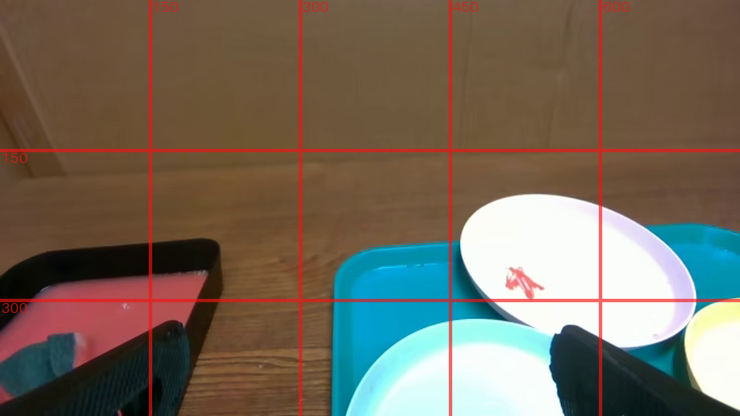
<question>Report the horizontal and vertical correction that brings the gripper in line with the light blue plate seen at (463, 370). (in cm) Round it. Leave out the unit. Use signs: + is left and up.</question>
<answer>-7, -15</answer>
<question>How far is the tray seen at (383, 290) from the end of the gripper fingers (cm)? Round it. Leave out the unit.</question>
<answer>25</answer>
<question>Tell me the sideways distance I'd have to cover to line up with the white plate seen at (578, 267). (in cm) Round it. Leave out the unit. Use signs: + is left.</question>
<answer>-19</answer>
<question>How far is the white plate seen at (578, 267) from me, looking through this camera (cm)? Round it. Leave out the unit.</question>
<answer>35</answer>
